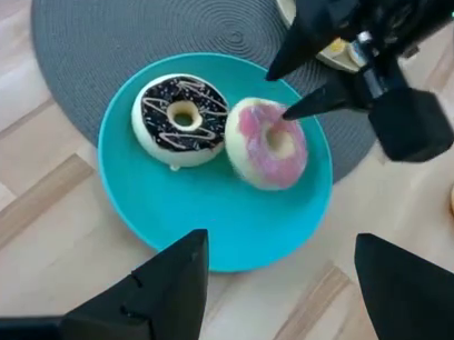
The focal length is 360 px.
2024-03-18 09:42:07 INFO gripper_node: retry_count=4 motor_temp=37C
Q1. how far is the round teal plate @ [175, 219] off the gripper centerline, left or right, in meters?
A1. Left: 0.072 m.

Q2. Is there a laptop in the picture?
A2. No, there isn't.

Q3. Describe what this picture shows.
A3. A black robotic gripper reaches toward two toy-like donuts on a teal plate, which sits partly over a round grey mat on a light wooden surface.

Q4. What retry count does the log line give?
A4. The log line gives a retry count of 4.

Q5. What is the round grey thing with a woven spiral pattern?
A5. A placemat.

